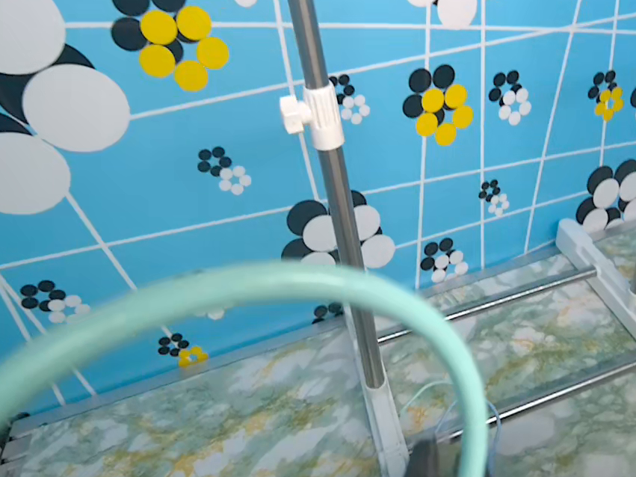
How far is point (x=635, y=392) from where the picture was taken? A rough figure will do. Maybe 0.58 m.
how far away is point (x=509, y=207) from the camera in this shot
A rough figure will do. About 0.79 m from the camera.
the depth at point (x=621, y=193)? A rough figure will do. Estimated at 0.83 m.
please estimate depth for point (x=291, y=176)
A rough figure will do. Looks like 0.69 m.
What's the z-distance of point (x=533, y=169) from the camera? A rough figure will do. Roughly 0.76 m.
